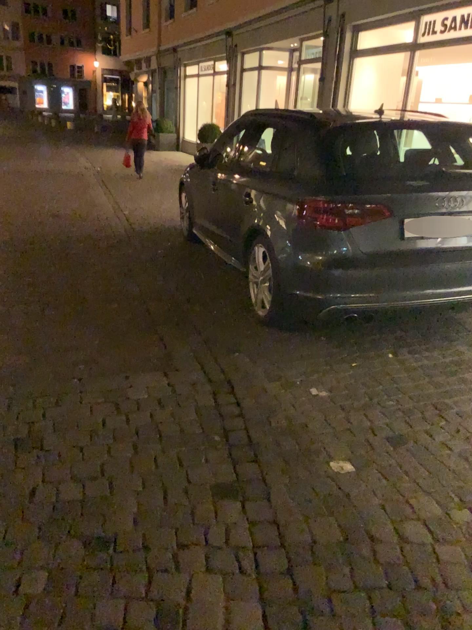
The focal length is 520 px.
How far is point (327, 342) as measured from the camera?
3324mm

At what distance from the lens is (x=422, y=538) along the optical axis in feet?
5.90

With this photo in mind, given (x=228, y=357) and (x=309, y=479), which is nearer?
(x=309, y=479)

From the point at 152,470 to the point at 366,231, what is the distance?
173cm

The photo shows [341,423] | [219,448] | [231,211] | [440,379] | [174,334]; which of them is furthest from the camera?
[231,211]

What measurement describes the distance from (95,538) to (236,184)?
282 centimetres

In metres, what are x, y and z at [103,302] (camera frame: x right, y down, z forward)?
(-0.97, -0.04, 3.83)

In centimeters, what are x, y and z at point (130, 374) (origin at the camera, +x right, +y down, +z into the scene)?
(-56, 36, 282)

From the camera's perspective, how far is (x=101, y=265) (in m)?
4.75

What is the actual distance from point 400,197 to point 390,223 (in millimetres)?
155

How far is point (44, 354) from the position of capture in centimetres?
297

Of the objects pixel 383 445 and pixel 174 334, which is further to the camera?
pixel 174 334

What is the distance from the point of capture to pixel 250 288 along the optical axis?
12.5ft

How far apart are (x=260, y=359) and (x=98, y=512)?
1.45 meters

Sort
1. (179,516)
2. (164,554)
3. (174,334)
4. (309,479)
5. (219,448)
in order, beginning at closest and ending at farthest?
(164,554)
(179,516)
(309,479)
(219,448)
(174,334)

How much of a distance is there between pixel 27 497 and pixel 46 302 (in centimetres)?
209

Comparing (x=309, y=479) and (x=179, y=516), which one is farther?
(x=309, y=479)

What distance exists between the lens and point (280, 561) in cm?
170

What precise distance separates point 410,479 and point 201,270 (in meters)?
3.07

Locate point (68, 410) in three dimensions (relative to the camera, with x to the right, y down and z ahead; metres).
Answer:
(-0.78, 0.48, 2.44)

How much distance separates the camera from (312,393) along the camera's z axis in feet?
8.93

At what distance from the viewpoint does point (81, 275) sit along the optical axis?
4422mm

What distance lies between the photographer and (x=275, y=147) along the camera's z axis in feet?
11.8
